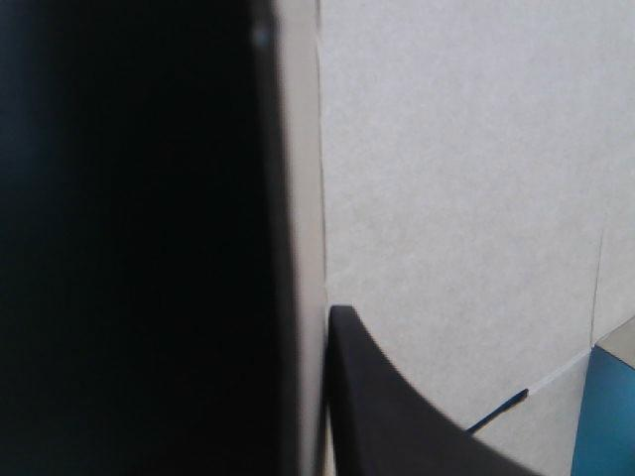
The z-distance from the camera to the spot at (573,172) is 221 millimetres.
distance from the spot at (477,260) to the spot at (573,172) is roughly 69 millimetres
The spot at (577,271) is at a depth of 248 millimetres.
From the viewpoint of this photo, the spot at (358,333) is 100 millimetres away.
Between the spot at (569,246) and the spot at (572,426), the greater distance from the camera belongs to the spot at (572,426).
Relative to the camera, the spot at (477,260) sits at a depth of 195 millimetres.
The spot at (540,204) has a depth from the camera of 212 millimetres.
